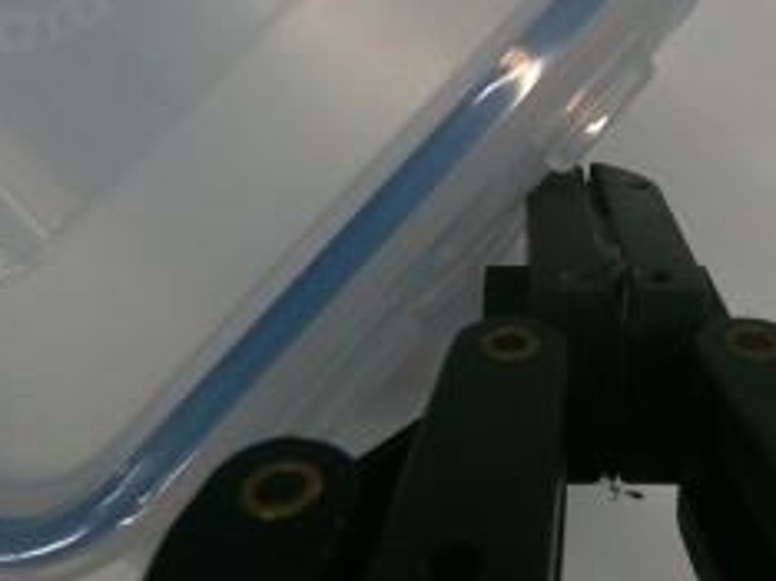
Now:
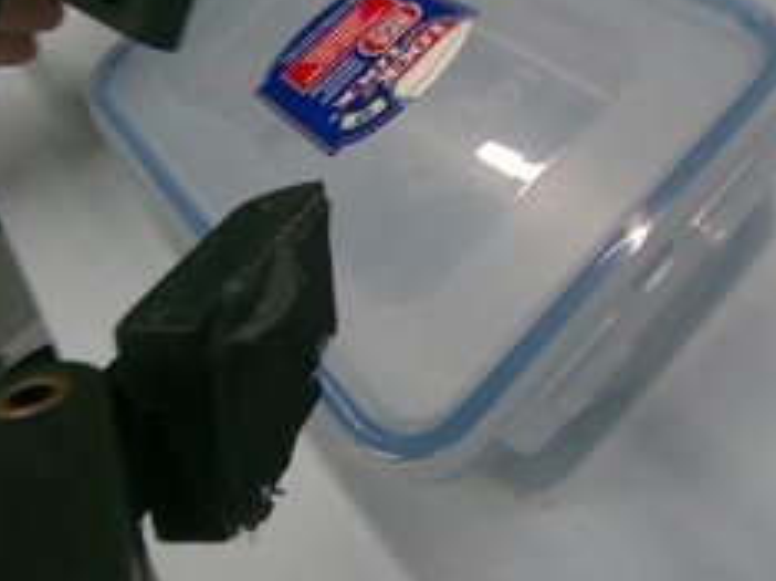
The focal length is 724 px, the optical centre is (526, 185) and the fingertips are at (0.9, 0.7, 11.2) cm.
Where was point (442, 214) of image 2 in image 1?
[84, 75]
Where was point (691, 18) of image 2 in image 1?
out of view
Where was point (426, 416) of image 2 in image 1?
[61, 475]
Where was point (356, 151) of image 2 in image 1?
out of view
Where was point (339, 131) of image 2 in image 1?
out of view
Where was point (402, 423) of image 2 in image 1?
[13, 492]
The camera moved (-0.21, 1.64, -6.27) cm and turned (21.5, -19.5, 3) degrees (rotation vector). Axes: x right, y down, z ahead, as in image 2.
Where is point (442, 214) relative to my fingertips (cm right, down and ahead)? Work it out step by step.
In image 1: (84, 75)
Lens distortion: small
Corrected for the turn = (84, 75) rotated by (-21.5, 19.5, -3) degrees = (373, 364)
Disparity in y = 364 - 214 = 150 px
Pixels from centre = 364 - 185 = 179 px
Depth = (focal length · move down - pixels from centre · move ahead) / disparity = (724 · 1.64 - 179 · (-6.27)) / 150 = (1187.36 - (-1122.33)) / 150 = 2309.69 / 150 = 15.4 cm
Right of the camera = (x - centre x) · depth / focal length = (442 - 526) · 15.4 / 724 = -1.8 cm
Down from the camera = (y - centre y) · depth / focal length = (214 - 185) · 15.4 / 724 = 0.6 cm
From the fingertips = (right, down, depth) - fingertips = (-1.8, 0.6, 15.4) - (0.9, 0.7, 11.2) = (-2.7, -0.1, 4.2) cm
Between the fingers? no
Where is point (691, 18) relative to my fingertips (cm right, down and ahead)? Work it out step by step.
In image 1: out of view, so can't triangulate
Estimated depth ≈ 15.7 cm
Right of the camera = (x - centre x) · depth / focal length = (691 - 526) · 15.7 / 724 = 3.6 cm
Down from the camera = (y - centre y) · depth / focal length = (18 - 185) · 15.7 / 724 = -3.6 cm
From the fingertips = (right, down, depth) - fingertips = (3.6, -3.6, 15.7) - (0.9, 0.7, 11.2) = (2.7, -4.3, 4.5) cm
Between the fingers? no
